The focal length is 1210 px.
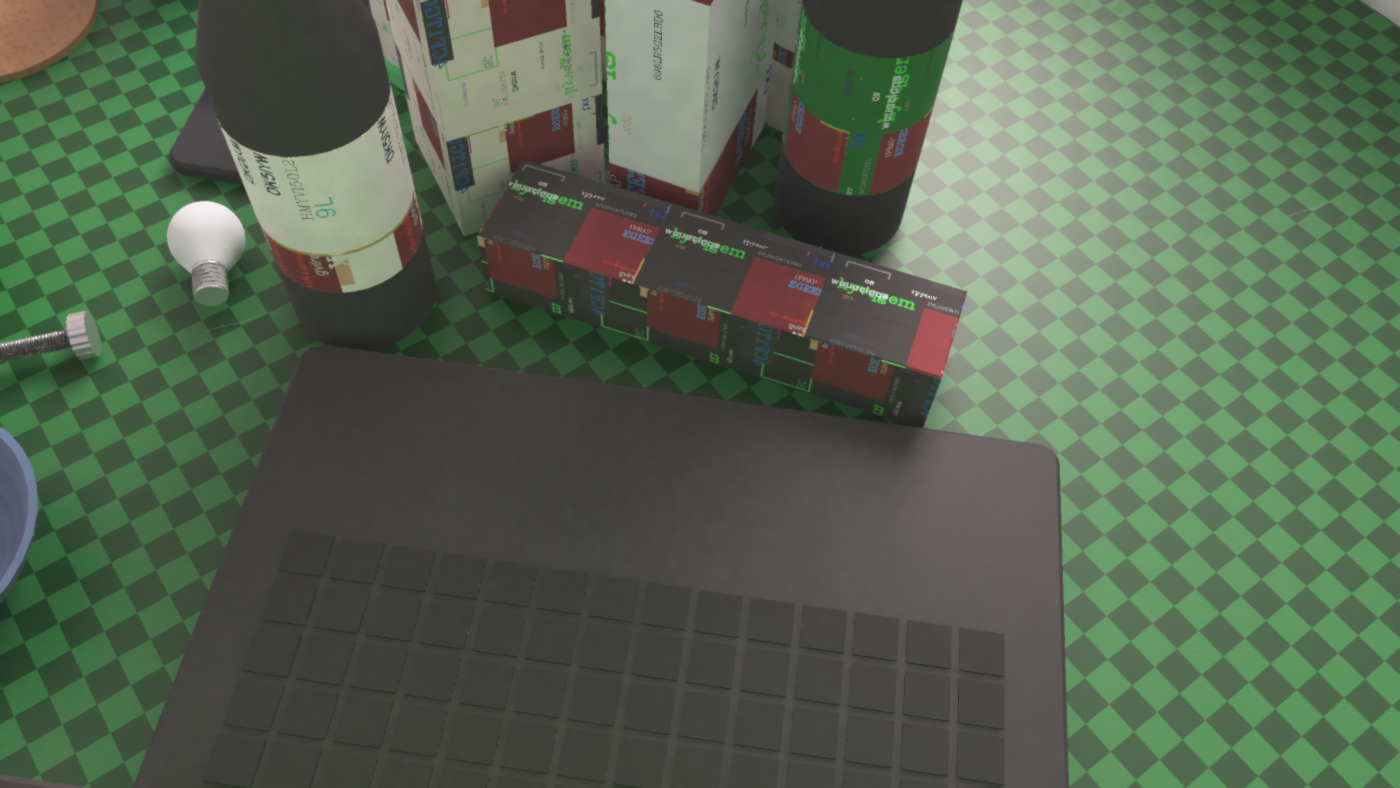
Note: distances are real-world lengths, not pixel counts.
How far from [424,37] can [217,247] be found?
0.434ft

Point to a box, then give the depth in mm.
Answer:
[721, 291], 481 mm

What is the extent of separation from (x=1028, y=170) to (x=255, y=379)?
36.3 cm

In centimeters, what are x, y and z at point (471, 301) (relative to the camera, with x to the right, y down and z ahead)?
(-9.9, -4.0, 52.1)

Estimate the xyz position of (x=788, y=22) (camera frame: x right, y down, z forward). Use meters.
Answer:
(0.039, -0.163, 0.531)

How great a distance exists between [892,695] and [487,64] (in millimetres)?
281

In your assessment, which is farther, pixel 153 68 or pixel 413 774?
pixel 153 68

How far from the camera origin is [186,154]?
0.549 m

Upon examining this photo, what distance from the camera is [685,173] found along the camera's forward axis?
500mm

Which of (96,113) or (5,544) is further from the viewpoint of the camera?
(96,113)

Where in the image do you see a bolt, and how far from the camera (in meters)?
(72, 337), 0.482 meters

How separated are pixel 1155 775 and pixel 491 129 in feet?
1.156

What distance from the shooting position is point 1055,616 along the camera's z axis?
44.1cm

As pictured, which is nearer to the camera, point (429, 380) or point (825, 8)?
point (825, 8)

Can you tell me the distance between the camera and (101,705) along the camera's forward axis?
42.0cm

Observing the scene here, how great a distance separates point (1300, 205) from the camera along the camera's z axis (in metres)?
0.572

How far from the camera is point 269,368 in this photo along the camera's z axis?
498mm

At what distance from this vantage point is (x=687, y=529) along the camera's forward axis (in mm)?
453

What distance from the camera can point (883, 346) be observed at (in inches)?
18.49
